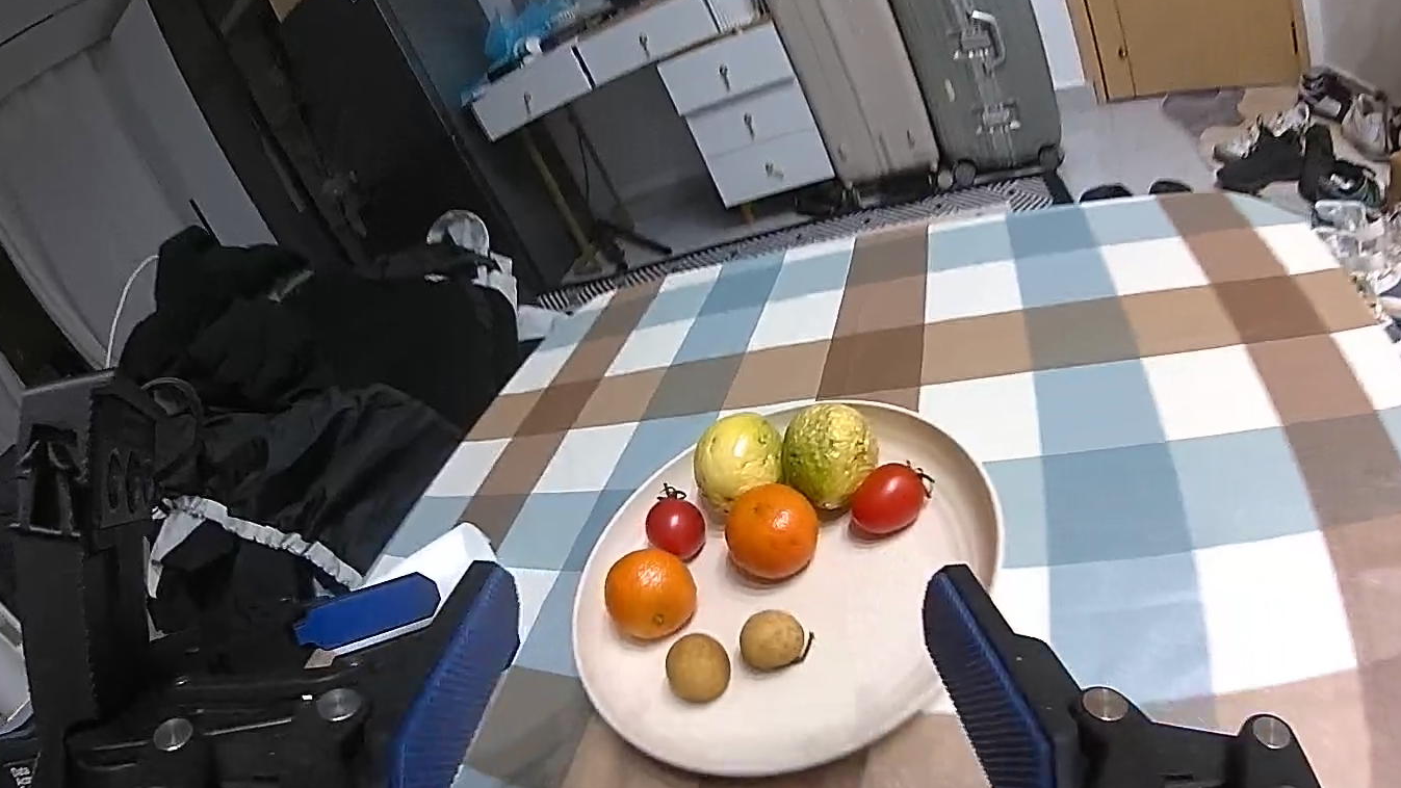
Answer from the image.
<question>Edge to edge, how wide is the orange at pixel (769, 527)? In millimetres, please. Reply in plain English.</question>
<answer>The breadth of the orange at pixel (769, 527) is about 41 mm.</answer>
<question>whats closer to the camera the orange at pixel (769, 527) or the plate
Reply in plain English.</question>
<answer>For the orange at pixel (769, 527) versus the plate, closer to the camera is the plate.</answer>
